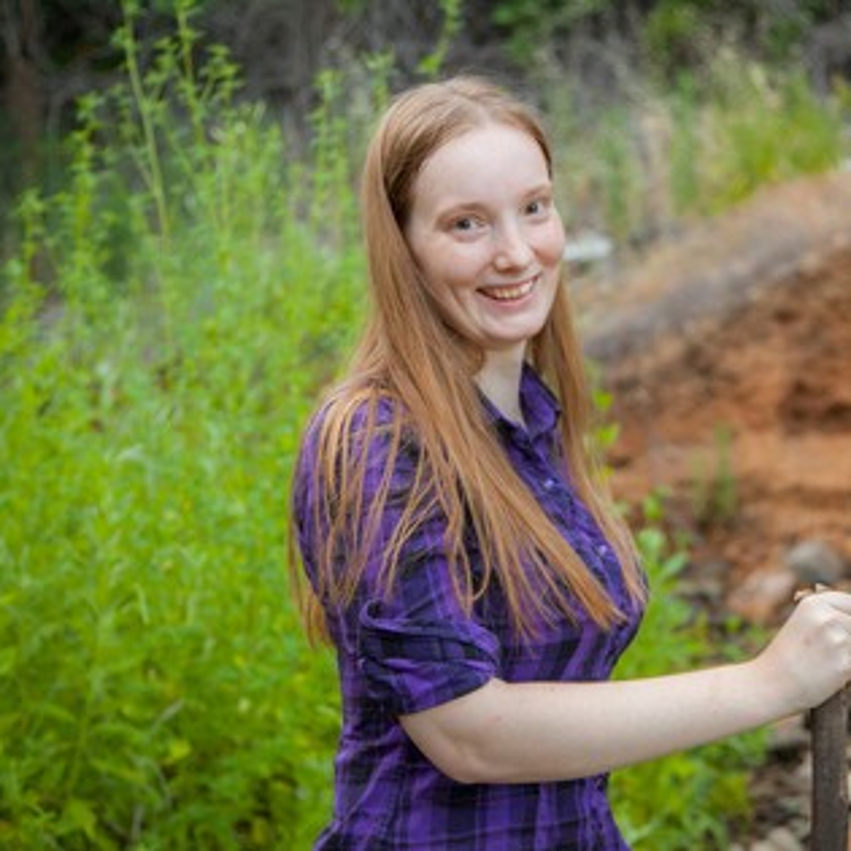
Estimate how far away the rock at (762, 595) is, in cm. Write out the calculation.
Edges: (788, 568), (741, 618)
Actual size ≈ 26.1 cm
Size in the image = √((788 - 741)² + (618 - 568)²) = 69 px
Focal length ≈ 1590 px
Depth = focal length · actual size / size in the image = 1590 · 26.1 / 69 = 601.4 cm
